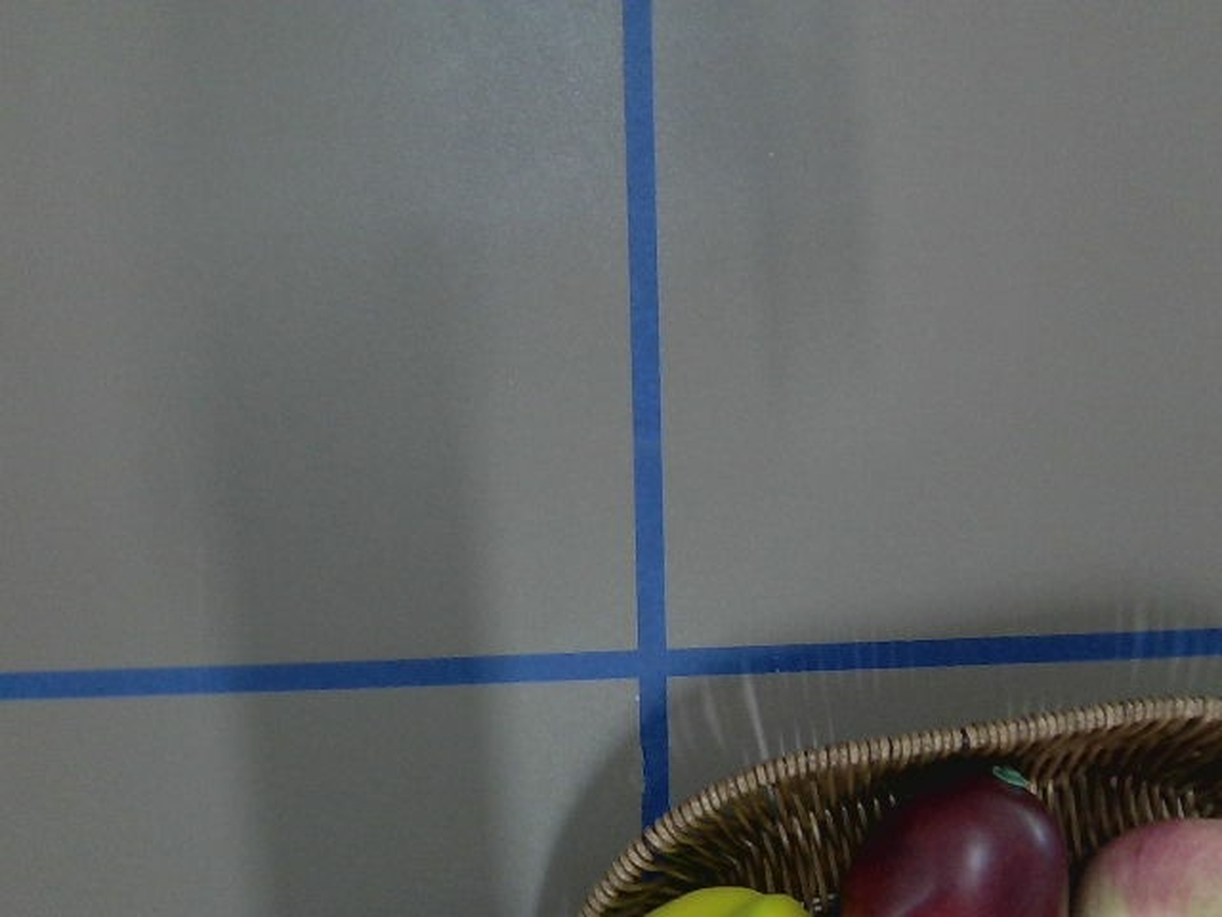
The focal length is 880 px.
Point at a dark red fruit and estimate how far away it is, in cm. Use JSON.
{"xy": [974, 849], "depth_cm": 26.7}
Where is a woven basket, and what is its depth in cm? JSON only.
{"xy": [783, 826], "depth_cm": 29.8}
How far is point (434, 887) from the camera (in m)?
0.316
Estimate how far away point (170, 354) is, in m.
0.308
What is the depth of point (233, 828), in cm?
31.5
